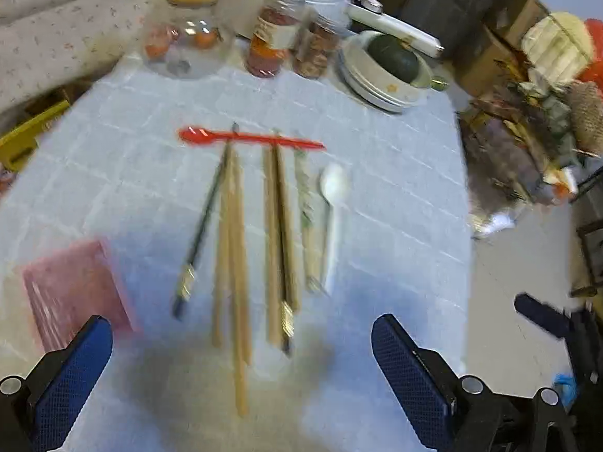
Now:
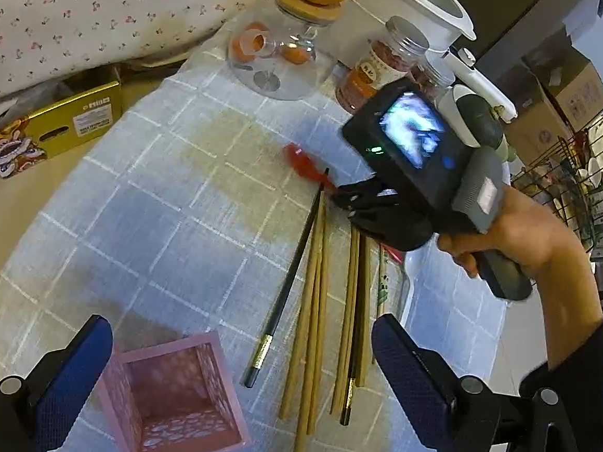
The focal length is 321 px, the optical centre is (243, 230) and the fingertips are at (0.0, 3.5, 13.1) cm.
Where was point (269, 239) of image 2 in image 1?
[183, 188]
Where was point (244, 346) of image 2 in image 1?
[169, 281]
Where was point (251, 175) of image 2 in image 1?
[165, 141]
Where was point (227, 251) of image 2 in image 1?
[146, 202]
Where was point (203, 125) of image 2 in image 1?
[124, 112]
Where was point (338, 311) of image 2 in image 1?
[260, 243]
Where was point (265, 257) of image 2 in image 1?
[180, 203]
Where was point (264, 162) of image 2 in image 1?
[176, 129]
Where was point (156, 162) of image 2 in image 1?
[87, 146]
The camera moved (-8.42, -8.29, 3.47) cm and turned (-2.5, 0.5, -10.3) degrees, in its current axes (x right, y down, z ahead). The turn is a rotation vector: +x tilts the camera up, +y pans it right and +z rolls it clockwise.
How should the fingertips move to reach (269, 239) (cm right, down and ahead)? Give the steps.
Same point in image 1: (183, 188)
Lens distortion: small
With the camera's turn undone = (183, 188) rotated by (2.5, -0.5, 10.3) degrees = (189, 163)
Parallax in x = 189 - 269 = -80 px
Pixels from centre = 189 - 243 = -54 px
Depth = (focal length * move right - pixels from centre * move ahead) / parallax = (321 * (-8.42) - (-54) * 3.47) / (-80) = (-2702.82 - (-187.38)) / (-80) = -2515.44 / (-80) = 31.4 cm
Right of the camera = (x - centre x) * depth / focal length = (269 - 243) * 31.4 / 321 = 2.5 cm
Down from the camera = (y - centre y) * depth / focal length = (239 - 230) * 31.4 / 321 = 0.9 cm
From the fingertips = (right, down, depth) - fingertips = (2.5, 0.9, 31.4) - (0.0, 3.5, 13.1) = (2.5, -2.6, 18.3) cm
Is that point where the fingertips would close? no
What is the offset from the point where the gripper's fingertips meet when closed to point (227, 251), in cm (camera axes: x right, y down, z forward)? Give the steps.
Same point in image 1: (146, 202)
Lens distortion: small
With the camera's turn undone = (146, 202) rotated by (2.5, -0.5, 10.3) degrees = (150, 170)
Parallax in y = 170 - 251 = -81 px
Pixels from centre = 170 - 230 = -60 px
Depth = (focal length * move down - pixels from centre * move ahead) / parallax = (321 * (-8.29) - (-60) * 3.47) / (-81) = (-2661.09 - (-208.2)) / (-81) = -2452.89 / (-81) = 30.3 cm
Right of the camera = (x - centre x) * depth / focal length = (227 - 243) * 30.3 / 321 = -1.5 cm
Down from the camera = (y - centre y) * depth / focal length = (251 - 230) * 30.3 / 321 = 2.0 cm
From the fingertips = (right, down, depth) - fingertips = (-1.5, 2.0, 30.3) - (0.0, 3.5, 13.1) = (-1.5, -1.5, 17.2) cm
Is that point where the fingertips would close? no
